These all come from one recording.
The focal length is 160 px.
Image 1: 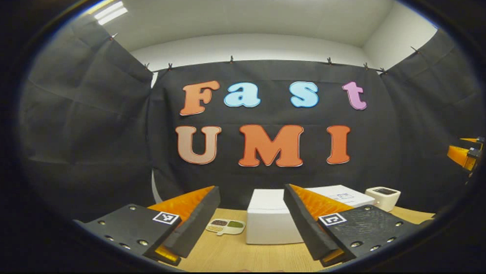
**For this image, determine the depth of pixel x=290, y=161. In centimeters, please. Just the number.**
70.8

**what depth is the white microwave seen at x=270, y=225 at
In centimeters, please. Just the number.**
29.4

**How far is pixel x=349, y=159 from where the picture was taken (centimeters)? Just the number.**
68.0

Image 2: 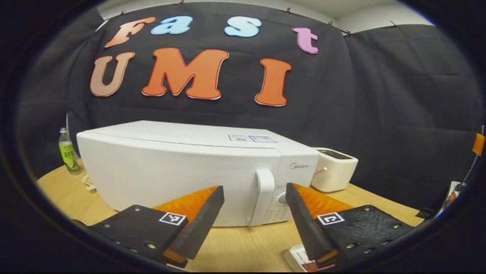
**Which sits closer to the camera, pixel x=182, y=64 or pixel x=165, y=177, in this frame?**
pixel x=165, y=177

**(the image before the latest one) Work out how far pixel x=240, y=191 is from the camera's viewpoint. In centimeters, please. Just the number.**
73.8

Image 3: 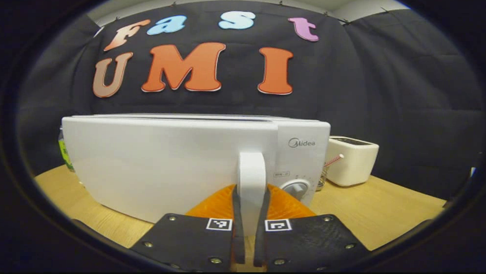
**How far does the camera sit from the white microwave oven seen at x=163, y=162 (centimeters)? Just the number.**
13.2

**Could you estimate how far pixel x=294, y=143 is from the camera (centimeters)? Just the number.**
13.9

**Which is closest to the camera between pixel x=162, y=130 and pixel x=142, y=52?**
pixel x=162, y=130

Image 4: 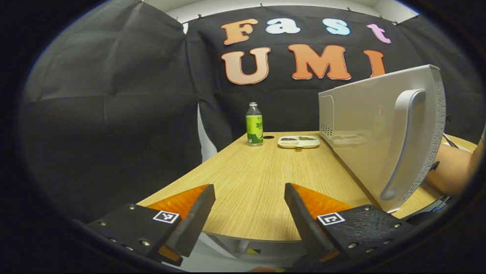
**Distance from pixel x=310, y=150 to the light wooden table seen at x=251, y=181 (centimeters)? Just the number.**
28.6

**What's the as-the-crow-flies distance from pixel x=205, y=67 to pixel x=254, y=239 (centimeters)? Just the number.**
115.8

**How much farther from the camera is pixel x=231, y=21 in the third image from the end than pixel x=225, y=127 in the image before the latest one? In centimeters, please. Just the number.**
43.3

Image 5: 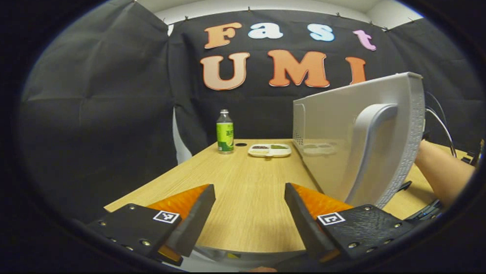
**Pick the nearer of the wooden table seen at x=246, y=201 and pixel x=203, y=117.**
wooden table seen at x=246, y=201

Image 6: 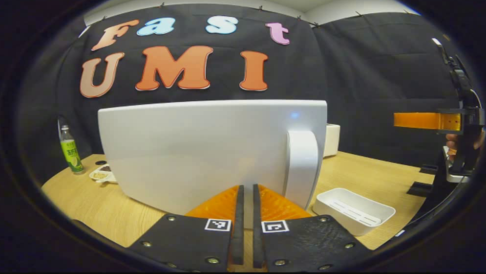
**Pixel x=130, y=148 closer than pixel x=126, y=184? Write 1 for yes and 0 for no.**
1

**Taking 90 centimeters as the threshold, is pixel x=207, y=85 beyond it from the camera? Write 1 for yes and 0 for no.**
0

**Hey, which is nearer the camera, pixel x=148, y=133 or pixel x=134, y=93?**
pixel x=148, y=133

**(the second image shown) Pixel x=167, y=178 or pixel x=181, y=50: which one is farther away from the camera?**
pixel x=181, y=50

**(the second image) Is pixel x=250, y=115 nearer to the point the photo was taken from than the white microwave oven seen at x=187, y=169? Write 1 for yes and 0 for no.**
0

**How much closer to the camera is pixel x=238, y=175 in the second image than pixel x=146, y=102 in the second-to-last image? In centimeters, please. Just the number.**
60.1

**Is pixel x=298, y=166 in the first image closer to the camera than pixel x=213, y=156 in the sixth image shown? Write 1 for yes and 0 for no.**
0

